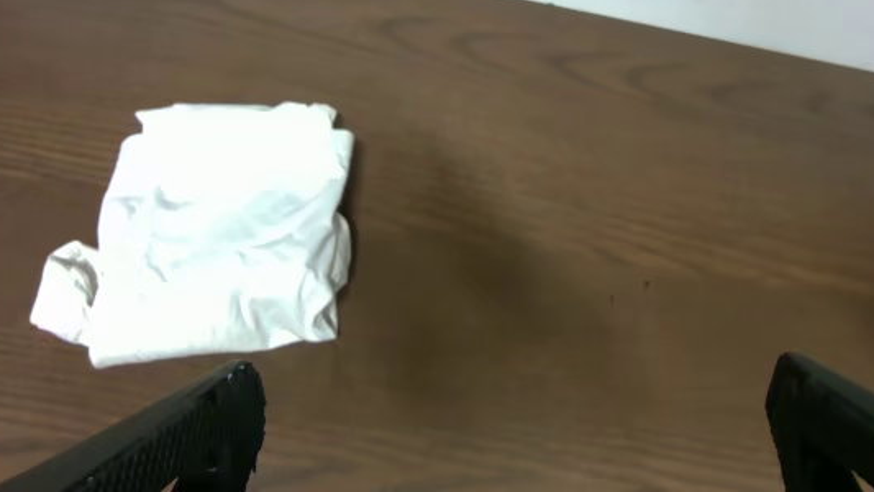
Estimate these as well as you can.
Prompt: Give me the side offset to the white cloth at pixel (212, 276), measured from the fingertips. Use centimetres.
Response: 19.2 cm to the left

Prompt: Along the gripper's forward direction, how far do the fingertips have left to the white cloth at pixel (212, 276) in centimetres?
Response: about 21.7 cm

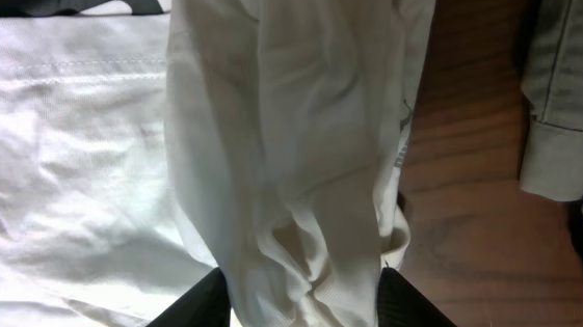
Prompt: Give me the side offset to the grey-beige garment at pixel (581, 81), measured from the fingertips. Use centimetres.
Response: 8.7 cm to the right

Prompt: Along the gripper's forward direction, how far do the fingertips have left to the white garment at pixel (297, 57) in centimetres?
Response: about 2.5 cm

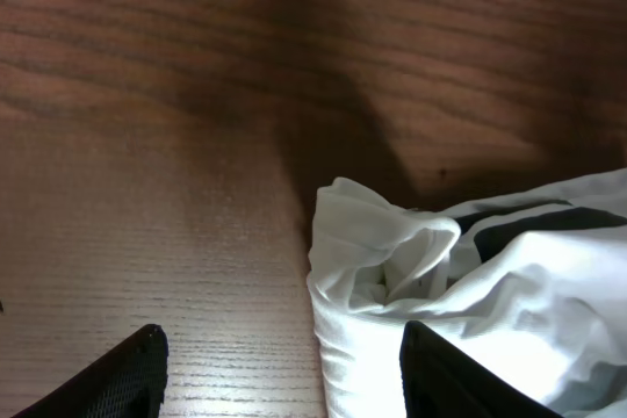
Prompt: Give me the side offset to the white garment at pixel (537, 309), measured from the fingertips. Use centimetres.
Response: 10.4 cm to the right

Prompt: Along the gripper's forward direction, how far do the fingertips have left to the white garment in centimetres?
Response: about 4.5 cm

